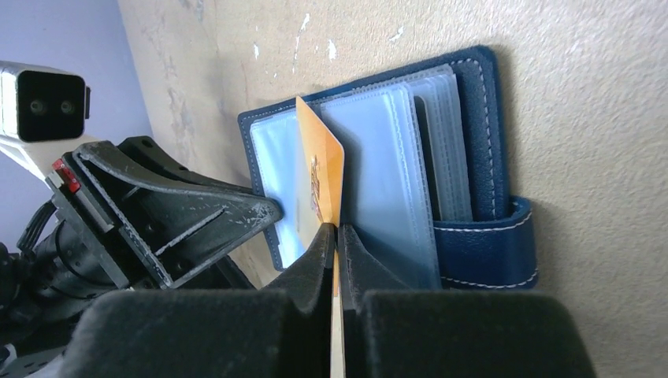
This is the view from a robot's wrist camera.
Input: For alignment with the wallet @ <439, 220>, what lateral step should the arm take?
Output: 0.032 meters to the right, more or less.
